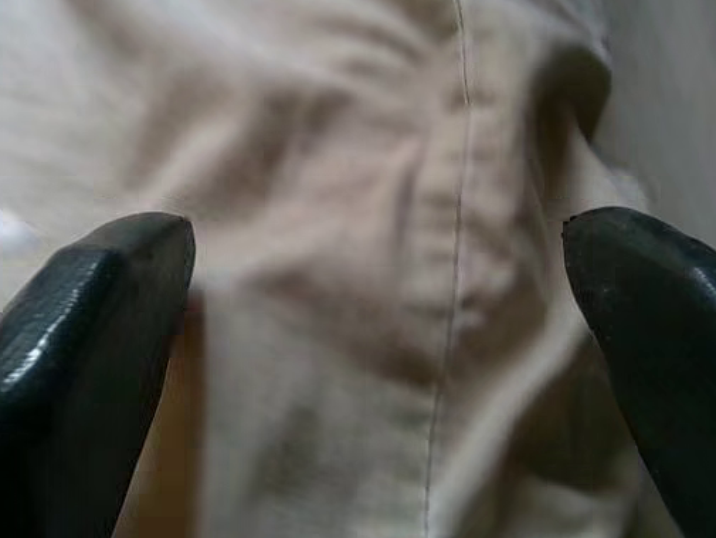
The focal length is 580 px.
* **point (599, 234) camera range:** 9.2 centimeters
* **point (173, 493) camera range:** 9.3 centimeters
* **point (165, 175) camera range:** 12.6 centimeters
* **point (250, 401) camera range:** 9.8 centimeters
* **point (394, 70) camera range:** 13.8 centimeters
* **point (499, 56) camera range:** 14.2 centimeters
